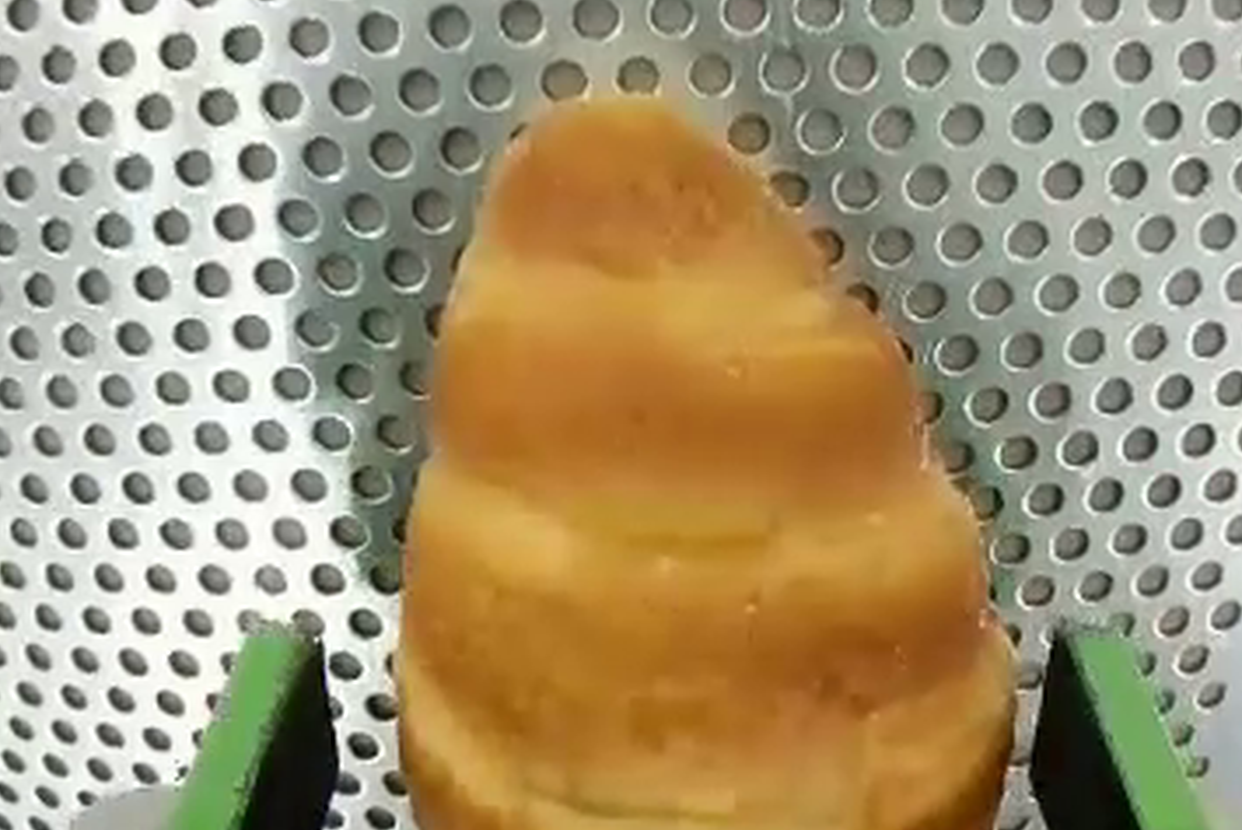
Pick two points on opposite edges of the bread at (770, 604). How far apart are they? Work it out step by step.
Real span ≈ 6.0 cm
Opposite edges: (404, 604), (991, 604)
Span in pixels = 991 - 404 = 587 px
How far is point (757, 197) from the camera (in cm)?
12.0
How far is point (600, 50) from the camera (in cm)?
13.8
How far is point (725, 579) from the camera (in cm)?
11.2
